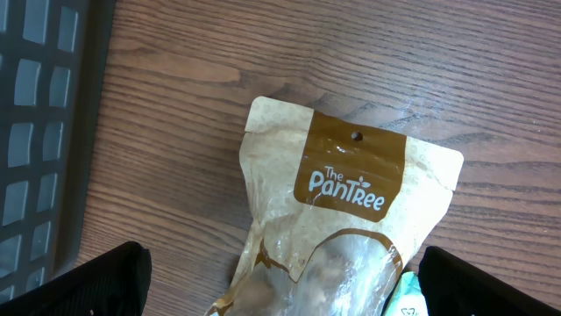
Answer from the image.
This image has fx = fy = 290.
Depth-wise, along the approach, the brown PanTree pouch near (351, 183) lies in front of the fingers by 8.6 centimeters.
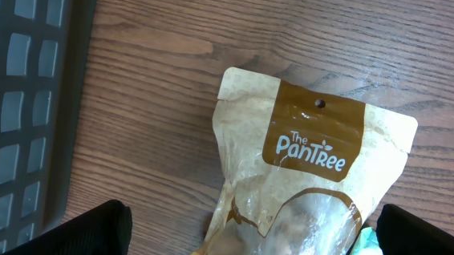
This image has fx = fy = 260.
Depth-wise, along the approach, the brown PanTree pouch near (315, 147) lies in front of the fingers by 8.6 centimeters.
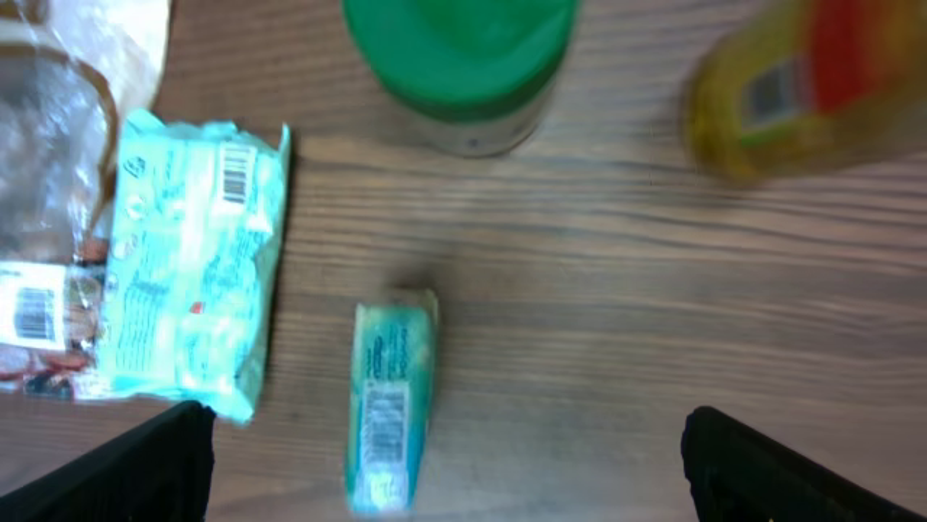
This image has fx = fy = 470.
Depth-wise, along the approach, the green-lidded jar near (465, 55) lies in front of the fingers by 6.6 centimeters.
